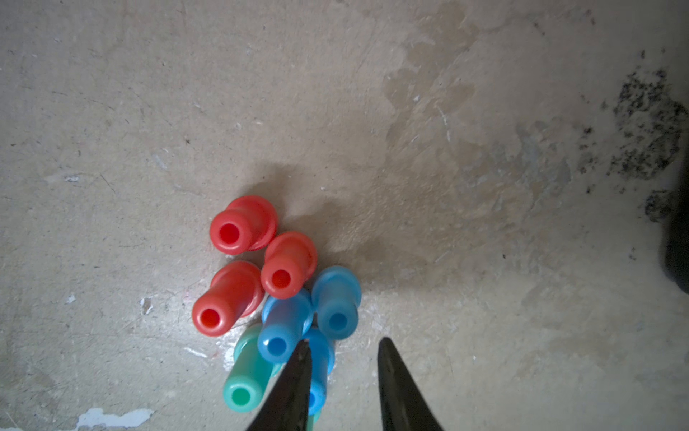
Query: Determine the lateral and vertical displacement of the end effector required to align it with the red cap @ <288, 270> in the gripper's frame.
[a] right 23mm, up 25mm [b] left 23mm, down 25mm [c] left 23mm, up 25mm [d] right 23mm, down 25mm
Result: [c]
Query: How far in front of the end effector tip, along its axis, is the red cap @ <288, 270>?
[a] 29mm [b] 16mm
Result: [b]
